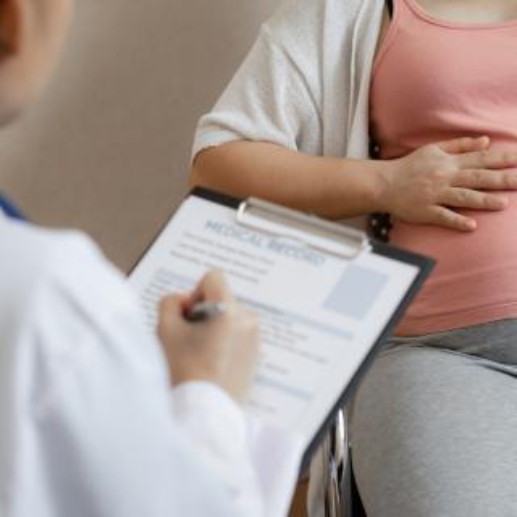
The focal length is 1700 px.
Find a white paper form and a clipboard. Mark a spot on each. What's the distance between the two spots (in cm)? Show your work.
White paper form: at (285, 302), depth ≈ 146.4 cm
Clipboard: at (317, 246), depth ≈ 150.9 cm
Offset across the image ≈ 5.6 cm
Depth offset = 150.9 - 146.4 = 4.5 cm
Straight-line distance = sqrt(offset across the image^2 + depth offset^2) = sqrt(5.6^2 + 4.5^2) = 7.2 cm
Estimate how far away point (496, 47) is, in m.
1.820
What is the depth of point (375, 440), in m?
1.672
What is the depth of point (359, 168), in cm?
180.8
